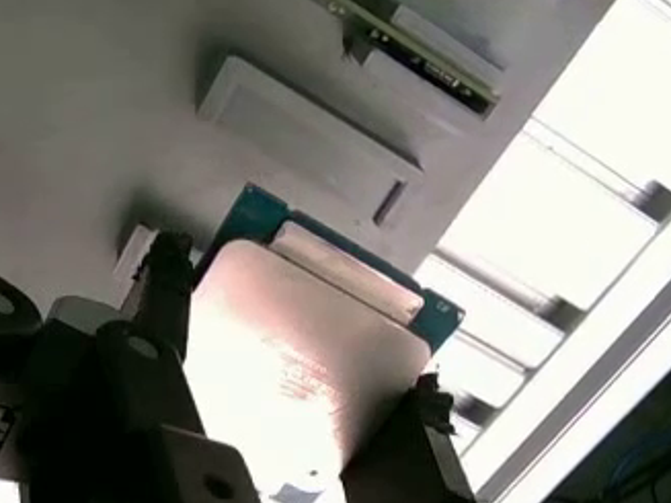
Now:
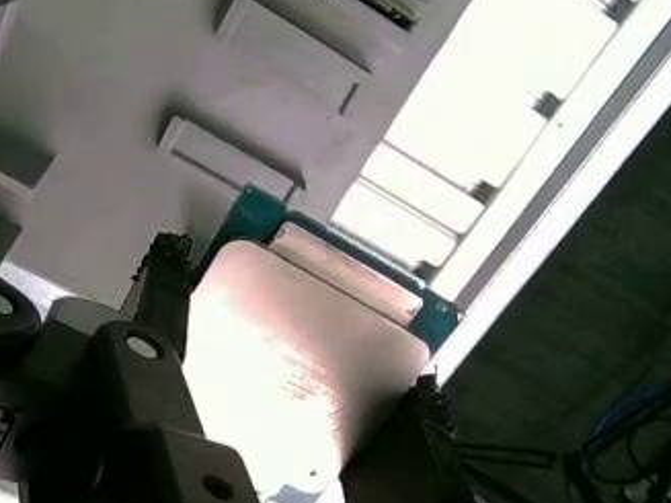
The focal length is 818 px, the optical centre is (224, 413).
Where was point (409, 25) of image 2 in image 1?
[482, 106]
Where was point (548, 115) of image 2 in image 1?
[662, 218]
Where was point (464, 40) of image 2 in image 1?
[551, 118]
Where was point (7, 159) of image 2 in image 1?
out of view
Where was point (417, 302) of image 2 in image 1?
moved
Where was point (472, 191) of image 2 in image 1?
[549, 315]
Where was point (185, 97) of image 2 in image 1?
[156, 194]
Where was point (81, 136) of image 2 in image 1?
[11, 244]
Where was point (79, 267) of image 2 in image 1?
hidden
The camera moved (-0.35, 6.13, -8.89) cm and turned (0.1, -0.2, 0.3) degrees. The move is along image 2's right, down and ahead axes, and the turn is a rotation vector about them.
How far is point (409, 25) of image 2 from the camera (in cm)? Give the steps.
Match in image 1: (482, 106)
Lens distortion: small
Without the rotation = (482, 106) rotated by (-0.1, 0.2, -0.3) degrees = (483, 106)
Shift in y = 106 − 25 = 81 px
Pixels from centre = 106 − 413 = -307 px
Depth = (focal length × move down − pixels from centre × move ahead) ÷ shift = (818 × 6.13 − (-307) × (-8.89)) ÷ 81 = (5014.34 − 2729.23) ÷ 81 = 2285.11 ÷ 81 = 28.2 cm
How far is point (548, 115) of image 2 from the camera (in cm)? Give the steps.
Match in image 1: (662, 218)
Lens distortion: small
Without the rotation = (662, 218) rotated by (-0.1, 0.2, -0.3) degrees = (664, 217)
Shift in x = 664 − 548 = 116 px
Pixels from centre = 664 − 224 = 440 px
Depth = (focal length × move right − pixels from centre × move ahead) ÷ shift = (818 × (-0.35) − 440 × (-8.89)) ÷ 116 = (-286.3 − (-3911.6)) ÷ 116 = 3625.3 ÷ 116 = 31.3 cm
